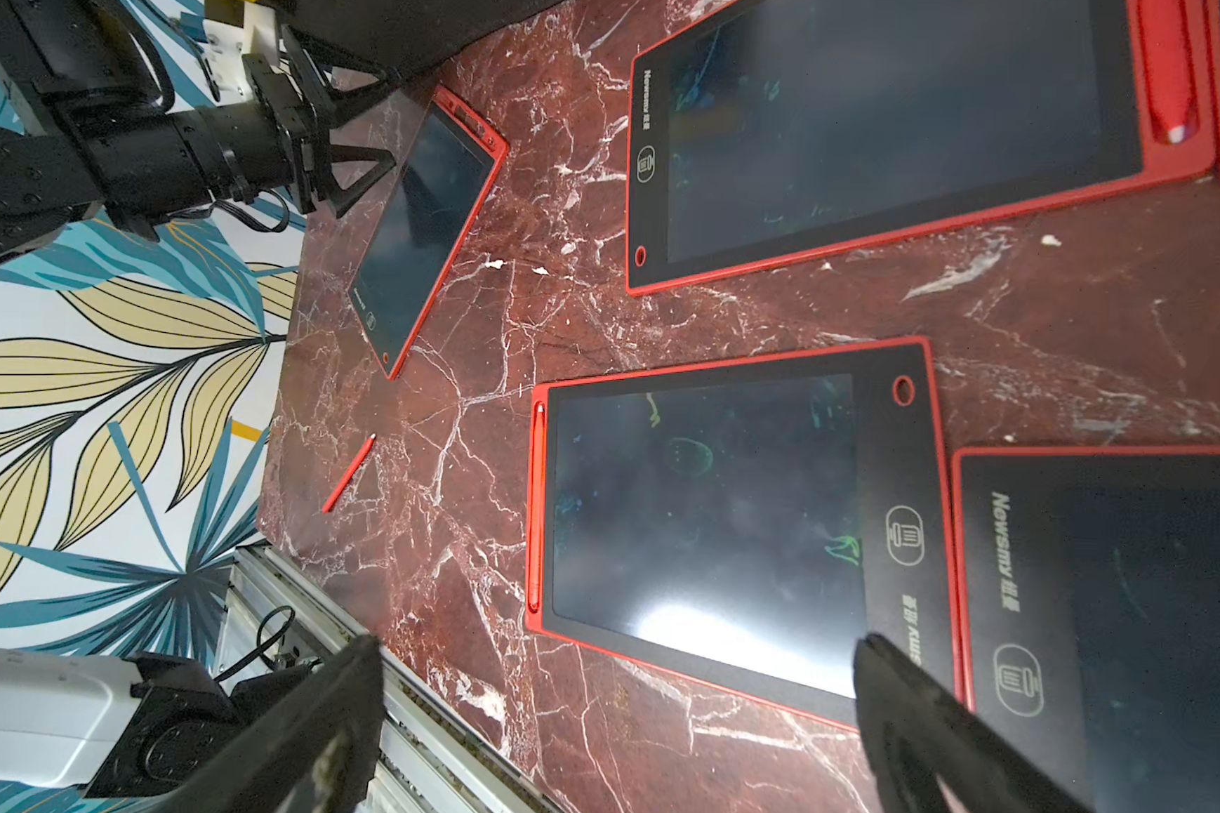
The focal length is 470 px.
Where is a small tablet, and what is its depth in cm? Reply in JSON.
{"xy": [735, 490], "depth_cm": 22.5}
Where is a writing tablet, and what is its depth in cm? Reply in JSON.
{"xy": [866, 109], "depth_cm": 20.9}
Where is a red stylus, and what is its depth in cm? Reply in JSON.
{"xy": [366, 449], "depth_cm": 45.0}
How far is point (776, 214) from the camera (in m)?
0.229
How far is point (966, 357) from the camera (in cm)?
18.0
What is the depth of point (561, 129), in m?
0.335
